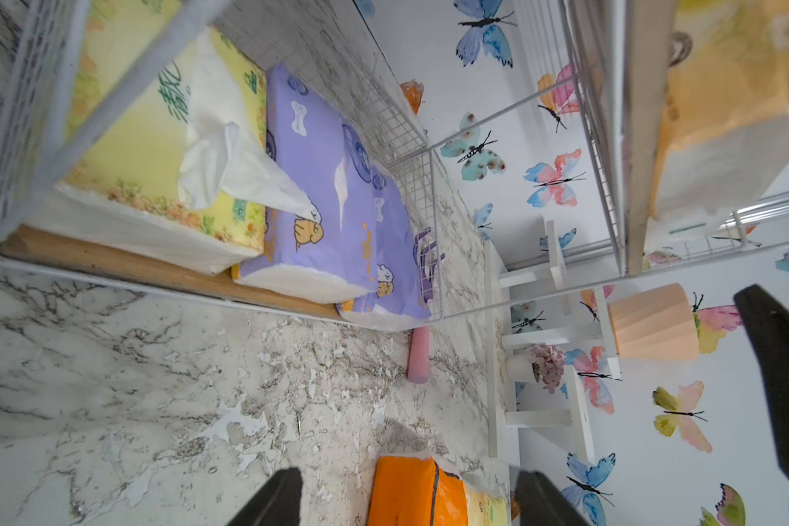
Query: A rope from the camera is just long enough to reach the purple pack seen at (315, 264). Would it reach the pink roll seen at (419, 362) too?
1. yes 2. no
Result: 2
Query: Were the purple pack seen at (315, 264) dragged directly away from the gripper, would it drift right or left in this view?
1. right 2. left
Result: 2
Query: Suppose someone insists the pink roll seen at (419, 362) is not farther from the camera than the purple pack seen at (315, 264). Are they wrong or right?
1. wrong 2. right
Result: 1
